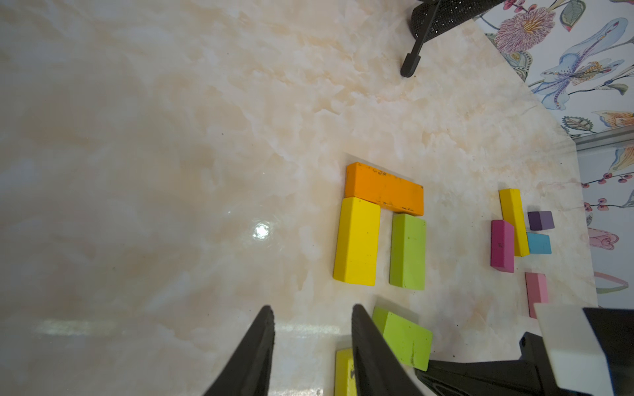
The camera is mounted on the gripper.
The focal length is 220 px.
pointing at the orange block at pixel (383, 188): required horizontal and vertical move
A. right by 6.0 centimetres / up by 0.5 centimetres
B. left by 6.0 centimetres / up by 0.5 centimetres
A
Determine if the long yellow block at pixel (513, 222) is positioned left of the end effector.
A. Yes
B. No
B
Would lining up on the pink block at pixel (536, 291) mean heading right?
A. Yes
B. No
A
how much left or right till im lined up with the teal block at pixel (538, 244)
A. left by 35.1 centimetres
B. right by 35.1 centimetres
B
With respect to the gripper, is the magenta block at pixel (502, 246) located on the left or on the right?
A. left
B. right
B
What's the z-distance of the orange block at pixel (383, 188) from the camera?
A. 50.5 centimetres
B. 31.1 centimetres
C. 19.1 centimetres
D. 81.9 centimetres
C
Along the direction of approach, how far does the teal block at pixel (538, 244) lie ahead of the tips?
A. 21.2 centimetres
B. 11.4 centimetres
C. 3.3 centimetres
D. 6.1 centimetres
A
